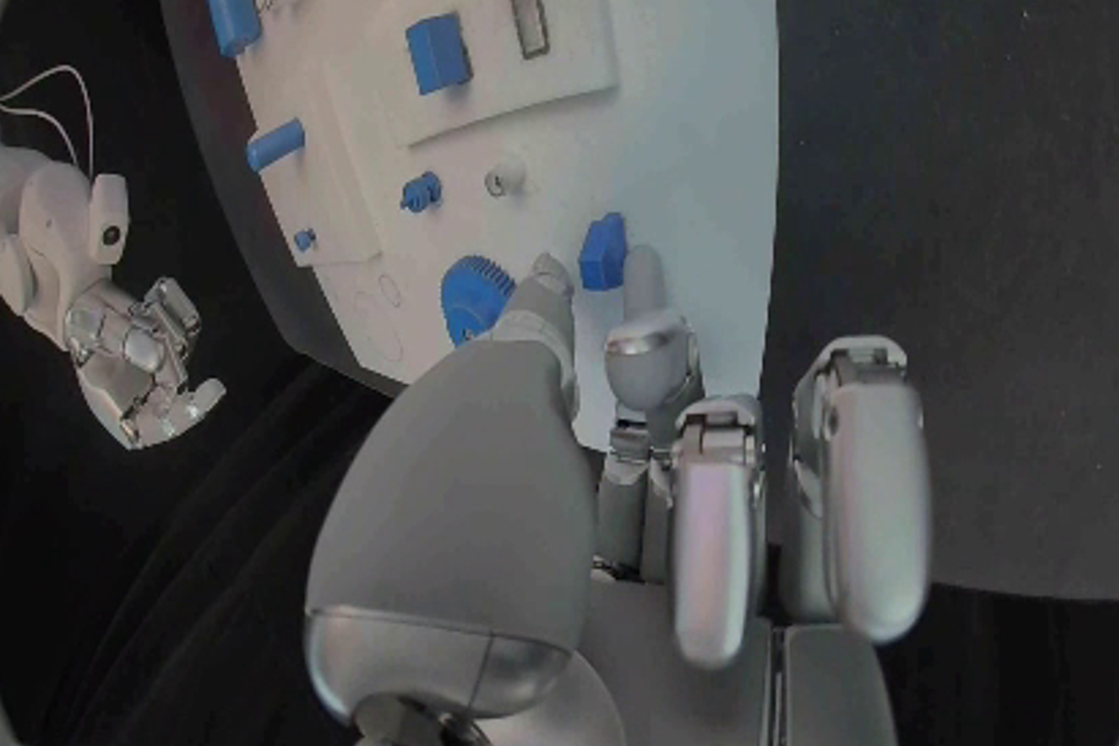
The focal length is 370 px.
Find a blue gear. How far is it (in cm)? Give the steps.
Position in the image: (475, 292)
Opposite edges: (452, 336), (489, 263)
Size in the image = √((489 - 452)² + (336 - 263)²) = 82 px
Actual size ≈ 4.4 cm
Depth = focal length · actual size / size in the image = 370 · 4.4 / 82 = 19.9 cm
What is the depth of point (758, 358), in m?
0.152
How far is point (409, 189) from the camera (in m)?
0.174
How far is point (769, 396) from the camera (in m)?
0.159
